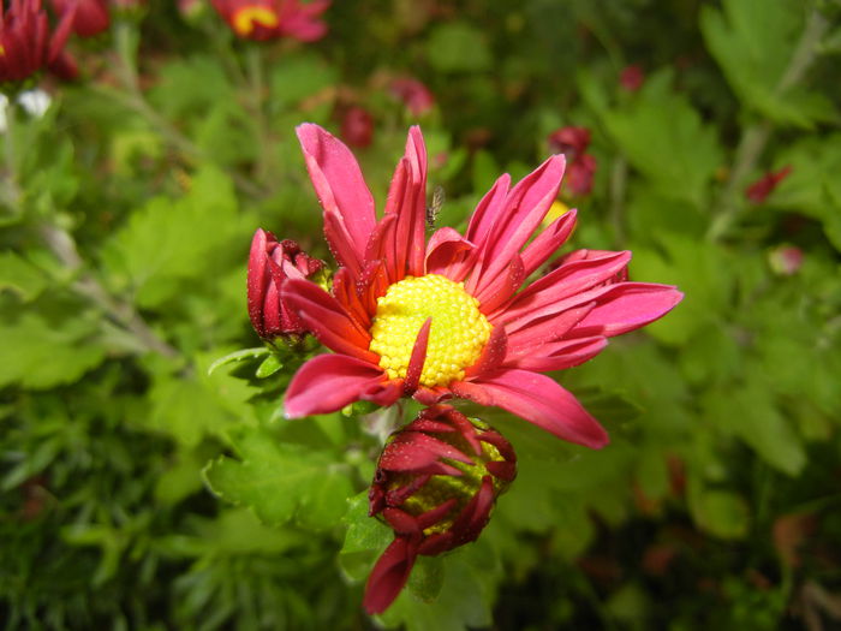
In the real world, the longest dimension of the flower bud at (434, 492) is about 1.0 inches.
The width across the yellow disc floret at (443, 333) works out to 0.6 inches.
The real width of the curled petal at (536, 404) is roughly 0.2 inches.
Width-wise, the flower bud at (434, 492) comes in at 0.6 inches.
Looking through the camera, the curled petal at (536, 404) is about 4.1 inches away.
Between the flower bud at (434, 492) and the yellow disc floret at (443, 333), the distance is 0.8 inches.
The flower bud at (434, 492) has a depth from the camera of 4.3 inches.
